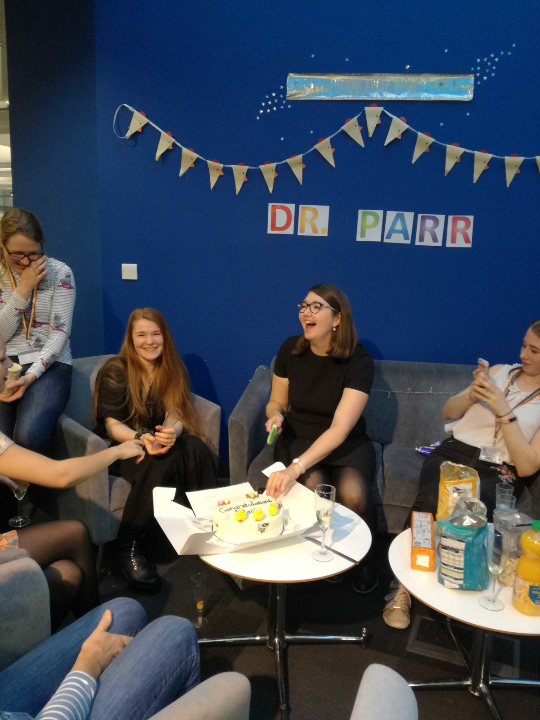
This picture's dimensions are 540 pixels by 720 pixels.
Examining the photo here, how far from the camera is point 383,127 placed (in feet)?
10.1

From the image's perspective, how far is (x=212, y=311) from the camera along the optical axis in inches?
137

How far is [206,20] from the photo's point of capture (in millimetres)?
3186

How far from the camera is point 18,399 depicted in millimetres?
2635

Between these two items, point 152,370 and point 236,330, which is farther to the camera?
point 236,330

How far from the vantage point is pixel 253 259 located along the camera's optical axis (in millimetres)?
3377

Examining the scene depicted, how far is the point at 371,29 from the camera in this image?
2.99 meters

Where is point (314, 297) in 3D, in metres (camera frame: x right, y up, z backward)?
(0.21, 0.29, -2.49)

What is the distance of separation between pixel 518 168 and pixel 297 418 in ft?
6.05

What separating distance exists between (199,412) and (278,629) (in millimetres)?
1191

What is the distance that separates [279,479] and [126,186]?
2.37 m

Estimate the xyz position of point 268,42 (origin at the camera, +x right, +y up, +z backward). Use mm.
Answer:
(-7, 1839, -3127)

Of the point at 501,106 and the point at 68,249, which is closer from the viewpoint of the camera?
the point at 501,106

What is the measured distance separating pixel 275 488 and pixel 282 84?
2.41 meters

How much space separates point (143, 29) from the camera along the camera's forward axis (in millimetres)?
3268

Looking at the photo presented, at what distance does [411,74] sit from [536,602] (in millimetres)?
2701

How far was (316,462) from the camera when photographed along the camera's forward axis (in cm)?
233

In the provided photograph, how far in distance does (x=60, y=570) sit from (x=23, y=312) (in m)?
1.51

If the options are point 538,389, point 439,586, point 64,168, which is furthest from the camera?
point 64,168

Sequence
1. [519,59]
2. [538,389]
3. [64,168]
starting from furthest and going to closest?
[64,168] → [519,59] → [538,389]

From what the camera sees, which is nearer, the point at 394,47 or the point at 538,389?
the point at 538,389

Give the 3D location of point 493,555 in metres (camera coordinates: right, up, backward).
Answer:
(0.66, -0.58, -1.60)

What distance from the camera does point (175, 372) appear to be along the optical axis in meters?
2.74
